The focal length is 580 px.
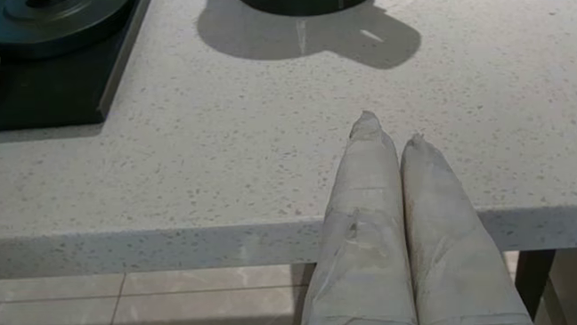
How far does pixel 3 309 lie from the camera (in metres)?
1.268

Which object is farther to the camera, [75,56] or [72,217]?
[75,56]

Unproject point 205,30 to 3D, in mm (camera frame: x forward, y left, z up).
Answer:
(469, 65, 105)

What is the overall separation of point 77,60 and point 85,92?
0.150ft

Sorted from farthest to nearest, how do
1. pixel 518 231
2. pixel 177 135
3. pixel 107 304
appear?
pixel 107 304
pixel 177 135
pixel 518 231

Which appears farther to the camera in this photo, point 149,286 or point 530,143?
point 149,286

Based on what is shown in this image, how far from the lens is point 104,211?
33.0 centimetres

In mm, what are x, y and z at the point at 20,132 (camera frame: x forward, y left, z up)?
(392, 175, 19)

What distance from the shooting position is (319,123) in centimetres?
36.8

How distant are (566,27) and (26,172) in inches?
15.56

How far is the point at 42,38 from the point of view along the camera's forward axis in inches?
17.78

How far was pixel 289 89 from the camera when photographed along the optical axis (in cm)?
39.9

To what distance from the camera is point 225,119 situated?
0.380 metres

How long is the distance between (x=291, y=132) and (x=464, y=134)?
0.356 feet

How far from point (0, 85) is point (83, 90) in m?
0.064

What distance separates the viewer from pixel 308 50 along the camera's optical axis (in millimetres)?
434

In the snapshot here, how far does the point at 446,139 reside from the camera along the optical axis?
1.127 ft

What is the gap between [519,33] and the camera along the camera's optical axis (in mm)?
422

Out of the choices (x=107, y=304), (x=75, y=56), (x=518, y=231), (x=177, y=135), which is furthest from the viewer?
(x=107, y=304)

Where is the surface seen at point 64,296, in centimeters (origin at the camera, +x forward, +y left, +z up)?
(127.6, 48.6, -29.3)

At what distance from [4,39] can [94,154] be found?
15.6cm

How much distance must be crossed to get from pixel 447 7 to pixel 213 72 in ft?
0.649
